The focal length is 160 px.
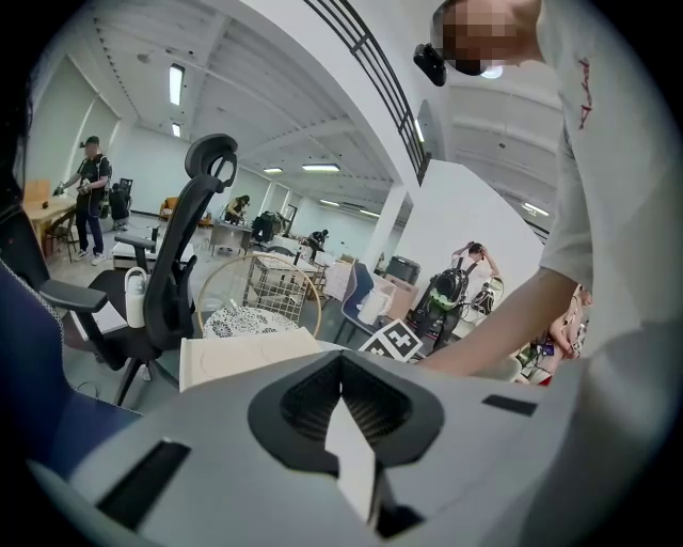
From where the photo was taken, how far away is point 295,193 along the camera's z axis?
18.287 feet

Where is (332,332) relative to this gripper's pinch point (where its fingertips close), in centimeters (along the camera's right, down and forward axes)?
(-10.2, 63.3, 168.3)

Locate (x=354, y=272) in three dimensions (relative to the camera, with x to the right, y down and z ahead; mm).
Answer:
(110, -2, 1243)

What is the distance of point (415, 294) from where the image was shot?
269.6cm

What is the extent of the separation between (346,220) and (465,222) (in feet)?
14.190

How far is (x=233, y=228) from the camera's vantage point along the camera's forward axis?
299.5 cm

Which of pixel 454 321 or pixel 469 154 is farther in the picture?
pixel 469 154

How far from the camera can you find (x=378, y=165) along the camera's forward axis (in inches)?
114.25

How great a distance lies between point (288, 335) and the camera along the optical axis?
1.051 ft

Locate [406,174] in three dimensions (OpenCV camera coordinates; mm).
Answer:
(1216, -1835, 2612)

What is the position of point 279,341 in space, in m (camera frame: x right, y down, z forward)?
(-0.123, 0.136, 0.298)

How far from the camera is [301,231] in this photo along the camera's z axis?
627.1cm

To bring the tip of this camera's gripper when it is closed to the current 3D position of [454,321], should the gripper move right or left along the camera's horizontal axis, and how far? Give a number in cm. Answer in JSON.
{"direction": "right", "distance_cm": 133.3}

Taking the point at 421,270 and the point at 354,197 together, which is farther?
the point at 354,197

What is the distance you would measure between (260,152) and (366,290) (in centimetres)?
462.9

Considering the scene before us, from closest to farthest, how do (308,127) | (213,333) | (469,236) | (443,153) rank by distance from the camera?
(213,333) < (308,127) < (469,236) < (443,153)

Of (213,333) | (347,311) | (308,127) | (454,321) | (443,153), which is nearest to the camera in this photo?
(213,333)

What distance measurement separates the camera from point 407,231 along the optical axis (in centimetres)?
359.0

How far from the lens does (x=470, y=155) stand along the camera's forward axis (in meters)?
4.407

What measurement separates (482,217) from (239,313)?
13.992 feet

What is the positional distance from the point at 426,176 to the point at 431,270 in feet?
7.579

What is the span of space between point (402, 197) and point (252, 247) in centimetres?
442.5

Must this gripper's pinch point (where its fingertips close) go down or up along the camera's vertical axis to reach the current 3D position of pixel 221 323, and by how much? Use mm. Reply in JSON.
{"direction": "down", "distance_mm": 148}

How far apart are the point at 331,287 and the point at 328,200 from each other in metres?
4.857

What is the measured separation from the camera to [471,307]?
8.006ft

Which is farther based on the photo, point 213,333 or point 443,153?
point 443,153

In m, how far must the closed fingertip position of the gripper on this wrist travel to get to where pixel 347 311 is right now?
1.219
